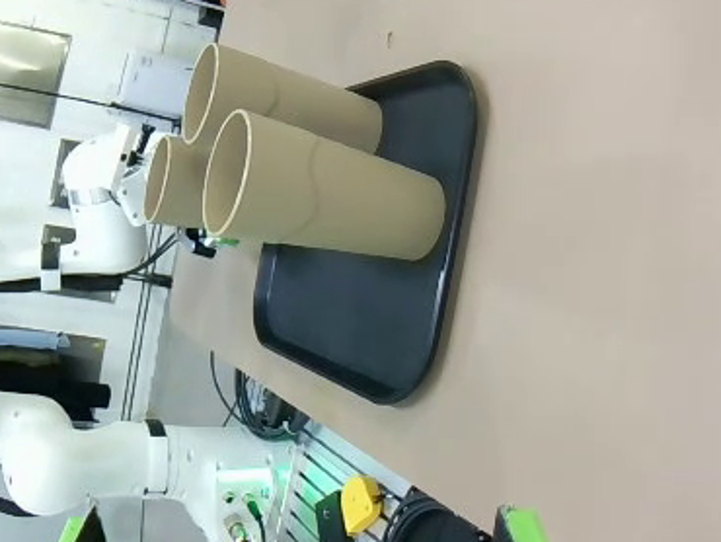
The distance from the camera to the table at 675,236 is 33.7 cm.
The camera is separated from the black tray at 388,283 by 56.1 cm.
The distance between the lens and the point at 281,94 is 55.3 cm.
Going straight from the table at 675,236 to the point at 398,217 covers 20.3 cm.
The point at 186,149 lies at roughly 62.0 cm from the camera.
